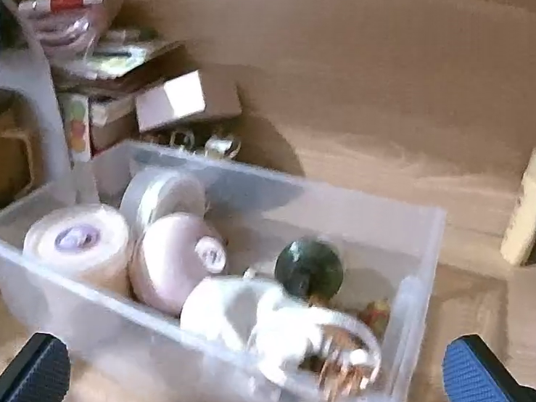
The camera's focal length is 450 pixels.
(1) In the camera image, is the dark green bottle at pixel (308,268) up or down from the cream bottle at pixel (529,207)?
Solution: down
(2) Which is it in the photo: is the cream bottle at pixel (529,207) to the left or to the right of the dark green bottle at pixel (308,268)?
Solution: right
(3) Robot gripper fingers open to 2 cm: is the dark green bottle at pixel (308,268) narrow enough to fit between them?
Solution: No.
